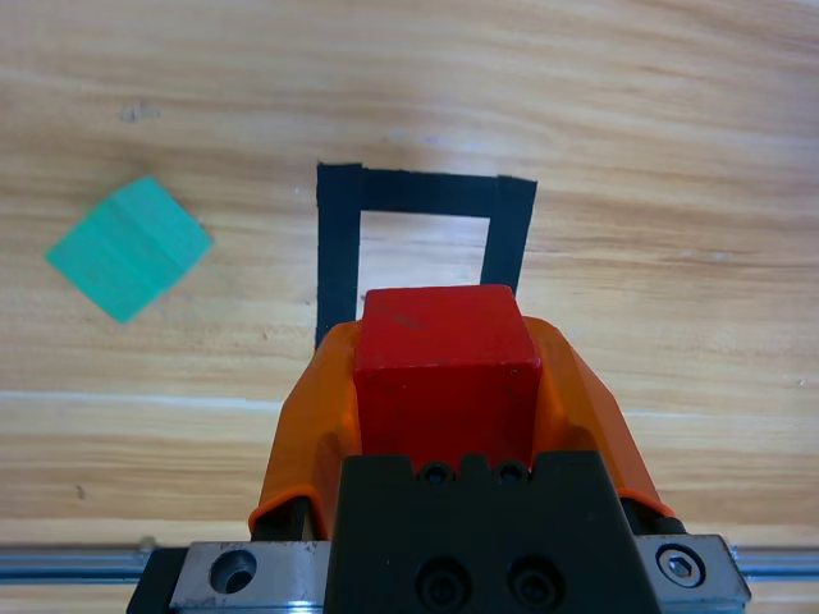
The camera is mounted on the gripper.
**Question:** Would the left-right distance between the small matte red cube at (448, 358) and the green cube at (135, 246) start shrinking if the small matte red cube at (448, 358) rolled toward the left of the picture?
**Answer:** Yes

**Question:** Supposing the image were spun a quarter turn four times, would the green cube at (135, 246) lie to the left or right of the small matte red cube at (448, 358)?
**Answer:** Left

